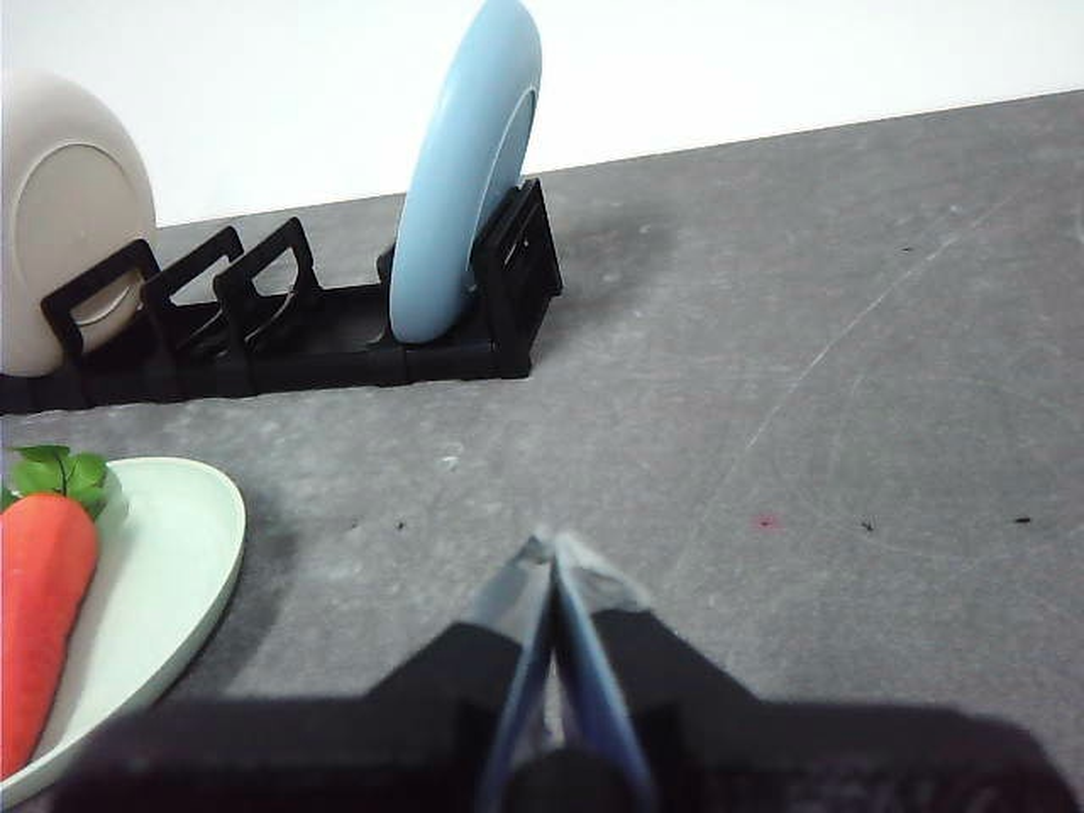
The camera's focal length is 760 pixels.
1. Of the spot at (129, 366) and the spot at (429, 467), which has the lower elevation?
The spot at (429, 467).
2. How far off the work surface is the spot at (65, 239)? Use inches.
4.1 inches.
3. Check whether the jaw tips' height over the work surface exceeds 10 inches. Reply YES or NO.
NO.
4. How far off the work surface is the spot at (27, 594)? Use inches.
1.3 inches.
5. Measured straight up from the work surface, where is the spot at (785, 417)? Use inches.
0.0 inches.
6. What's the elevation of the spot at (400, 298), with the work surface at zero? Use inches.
2.6 inches.
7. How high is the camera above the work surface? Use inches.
8.5 inches.
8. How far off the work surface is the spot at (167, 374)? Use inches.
0.8 inches.
